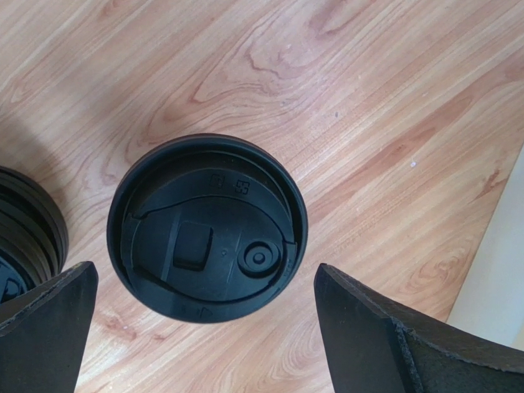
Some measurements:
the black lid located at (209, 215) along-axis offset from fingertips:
1 in
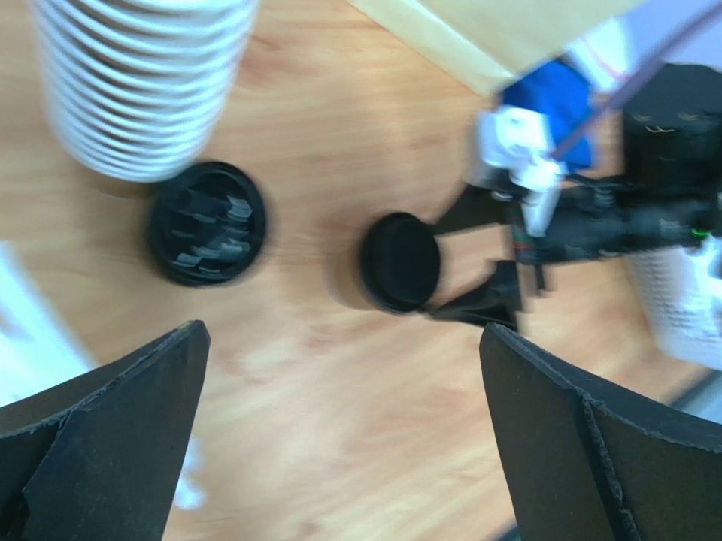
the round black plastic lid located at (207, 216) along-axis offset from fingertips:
7 in
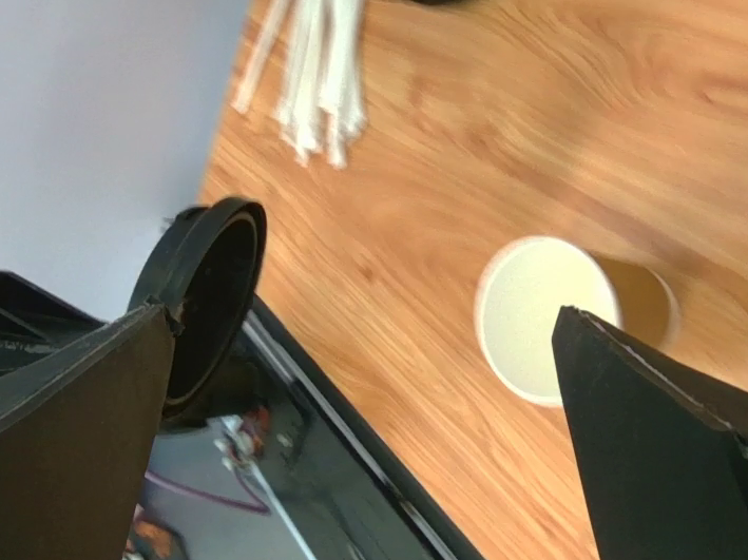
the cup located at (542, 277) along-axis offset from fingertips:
6 in
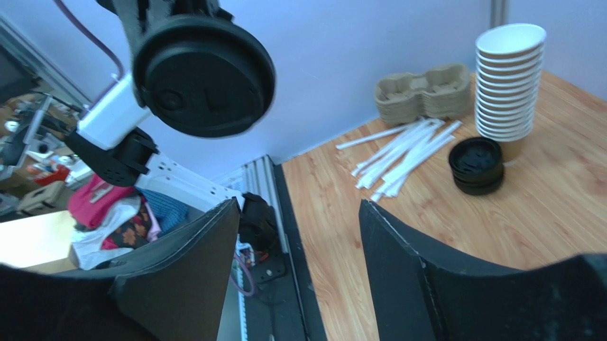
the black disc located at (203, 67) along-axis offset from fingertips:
3 in
